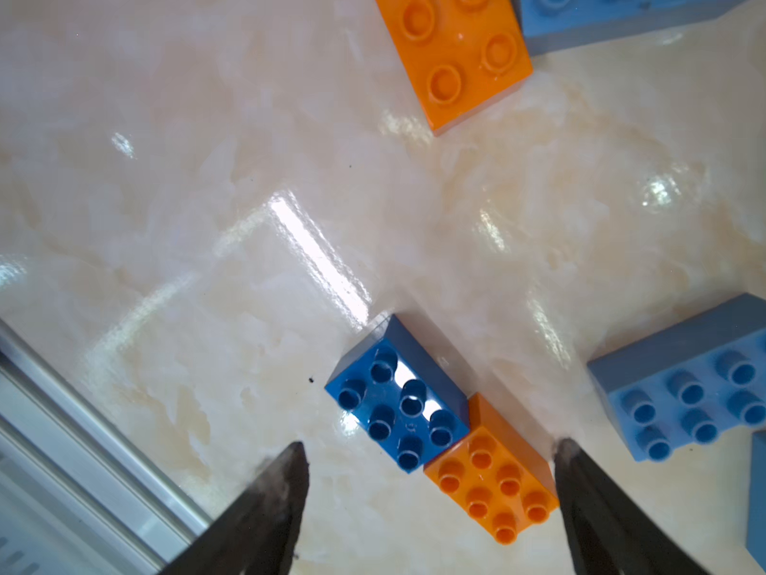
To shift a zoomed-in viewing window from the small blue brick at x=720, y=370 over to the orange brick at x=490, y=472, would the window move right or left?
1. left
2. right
1.
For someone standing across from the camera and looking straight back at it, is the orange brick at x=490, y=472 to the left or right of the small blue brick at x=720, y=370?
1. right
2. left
1.
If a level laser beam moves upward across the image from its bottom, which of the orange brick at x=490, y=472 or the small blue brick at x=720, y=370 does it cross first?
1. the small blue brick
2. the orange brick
2.
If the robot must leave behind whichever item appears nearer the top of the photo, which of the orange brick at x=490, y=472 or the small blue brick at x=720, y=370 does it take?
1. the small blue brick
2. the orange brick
2.
